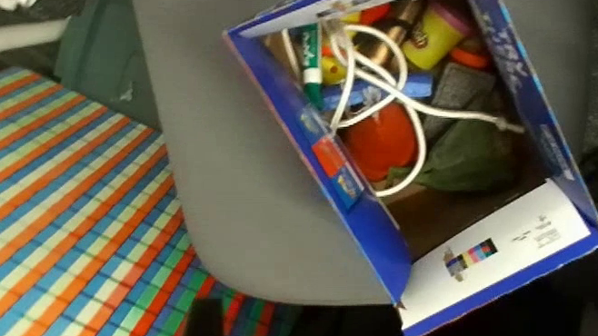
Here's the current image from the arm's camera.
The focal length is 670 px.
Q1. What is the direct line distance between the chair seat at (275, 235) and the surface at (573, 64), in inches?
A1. Around 13.7 inches.

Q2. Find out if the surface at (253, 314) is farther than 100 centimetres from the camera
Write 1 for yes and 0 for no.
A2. 0

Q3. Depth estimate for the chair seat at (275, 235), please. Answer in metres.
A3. 0.744 metres or so.

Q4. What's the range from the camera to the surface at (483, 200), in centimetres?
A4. 60.7 centimetres or so.

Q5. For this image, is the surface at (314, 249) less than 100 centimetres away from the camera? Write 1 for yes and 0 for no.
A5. 1

